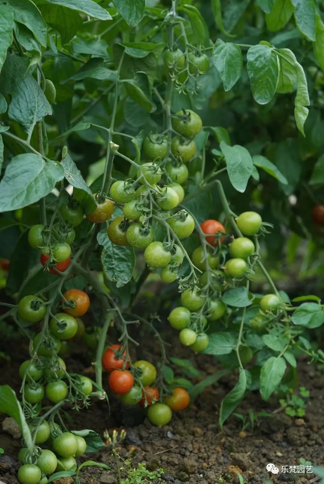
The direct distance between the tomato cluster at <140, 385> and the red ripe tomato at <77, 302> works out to 12.5 cm.
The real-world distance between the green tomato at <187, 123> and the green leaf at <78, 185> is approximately 19.7 cm.
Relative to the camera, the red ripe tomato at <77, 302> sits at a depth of 93.1 cm.
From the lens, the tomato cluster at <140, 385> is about 96.6 cm away.
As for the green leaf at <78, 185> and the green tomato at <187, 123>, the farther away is the green tomato.
